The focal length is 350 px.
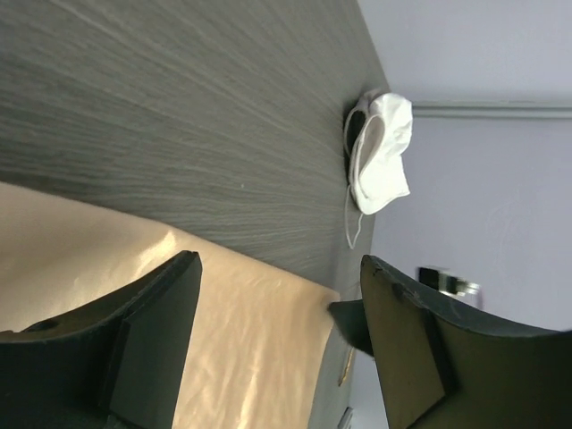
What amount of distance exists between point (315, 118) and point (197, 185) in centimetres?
19.9

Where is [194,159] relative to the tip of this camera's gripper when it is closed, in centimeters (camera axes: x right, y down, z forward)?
(-5.0, -5.1, 5.3)

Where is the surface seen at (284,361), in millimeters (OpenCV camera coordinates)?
(-2, 157, 378)

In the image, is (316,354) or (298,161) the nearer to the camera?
(298,161)

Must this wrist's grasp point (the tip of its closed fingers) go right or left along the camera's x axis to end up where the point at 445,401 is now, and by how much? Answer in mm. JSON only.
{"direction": "right", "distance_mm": 36}

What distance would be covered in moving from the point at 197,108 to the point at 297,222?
0.185 meters

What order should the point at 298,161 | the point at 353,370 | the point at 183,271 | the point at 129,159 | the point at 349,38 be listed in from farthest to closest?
the point at 353,370 → the point at 349,38 → the point at 298,161 → the point at 129,159 → the point at 183,271

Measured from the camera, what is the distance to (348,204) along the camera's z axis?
54.4cm

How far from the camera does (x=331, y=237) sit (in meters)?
0.482

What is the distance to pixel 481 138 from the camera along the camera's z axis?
0.743 meters

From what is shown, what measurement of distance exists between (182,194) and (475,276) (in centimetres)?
72.2

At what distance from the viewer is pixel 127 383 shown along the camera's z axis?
8.0 cm

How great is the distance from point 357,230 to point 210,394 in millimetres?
425

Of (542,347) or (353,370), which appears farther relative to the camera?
(353,370)

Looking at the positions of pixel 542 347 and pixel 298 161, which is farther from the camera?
pixel 298 161

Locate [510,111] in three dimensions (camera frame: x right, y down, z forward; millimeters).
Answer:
(459, -216, 712)

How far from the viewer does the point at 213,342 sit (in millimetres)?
245

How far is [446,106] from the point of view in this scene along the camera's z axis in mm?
758

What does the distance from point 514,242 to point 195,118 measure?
73.8 centimetres

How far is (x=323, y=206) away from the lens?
1.423 feet

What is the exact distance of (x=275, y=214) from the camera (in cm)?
31.2

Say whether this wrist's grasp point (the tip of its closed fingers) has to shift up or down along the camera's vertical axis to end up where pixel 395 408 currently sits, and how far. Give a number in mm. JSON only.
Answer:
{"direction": "down", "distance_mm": 39}

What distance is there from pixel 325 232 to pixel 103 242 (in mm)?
330

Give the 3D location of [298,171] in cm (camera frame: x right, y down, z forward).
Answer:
(1.2, -4.5, 34.7)

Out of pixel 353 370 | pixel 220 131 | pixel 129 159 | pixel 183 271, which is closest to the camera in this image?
pixel 183 271

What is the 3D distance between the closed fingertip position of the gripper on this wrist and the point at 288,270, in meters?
0.210

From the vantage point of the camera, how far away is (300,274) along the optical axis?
392 millimetres
